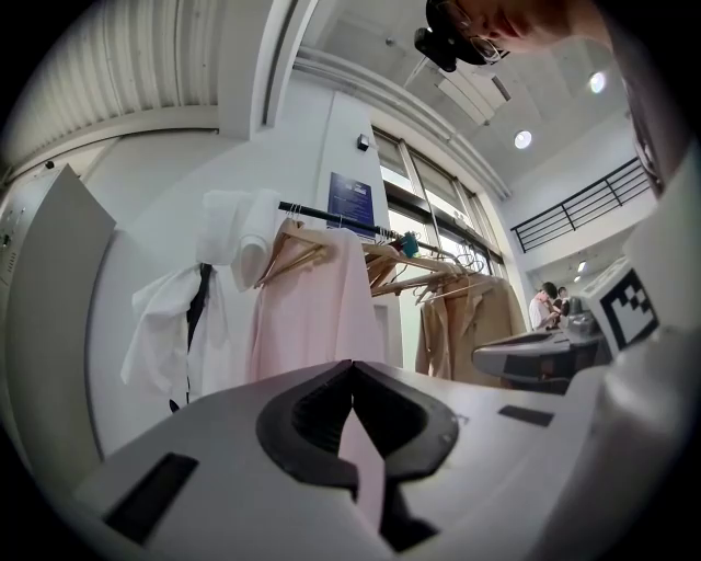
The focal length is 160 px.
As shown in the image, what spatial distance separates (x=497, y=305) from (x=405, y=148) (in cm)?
287.7

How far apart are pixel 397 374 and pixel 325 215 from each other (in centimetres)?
49.7

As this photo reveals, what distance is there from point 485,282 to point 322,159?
1.205 m

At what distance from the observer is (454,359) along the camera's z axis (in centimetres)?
56.9

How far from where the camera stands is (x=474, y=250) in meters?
2.054

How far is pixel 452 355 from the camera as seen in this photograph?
0.581 m

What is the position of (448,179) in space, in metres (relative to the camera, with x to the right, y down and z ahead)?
(1.917, -1.984, 2.703)

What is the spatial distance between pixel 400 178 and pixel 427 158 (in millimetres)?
1228

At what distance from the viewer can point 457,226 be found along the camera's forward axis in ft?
6.173

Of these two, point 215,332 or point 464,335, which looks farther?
point 464,335

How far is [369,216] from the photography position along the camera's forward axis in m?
0.967

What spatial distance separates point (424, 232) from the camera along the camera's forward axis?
1.709 m

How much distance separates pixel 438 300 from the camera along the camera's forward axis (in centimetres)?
70.8

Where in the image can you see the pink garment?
[312,318]

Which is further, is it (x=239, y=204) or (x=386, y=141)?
(x=386, y=141)

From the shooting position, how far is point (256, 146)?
84.3cm

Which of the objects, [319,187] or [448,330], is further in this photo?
[319,187]

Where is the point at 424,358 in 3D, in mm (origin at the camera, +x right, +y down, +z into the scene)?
(369, 403, 750)
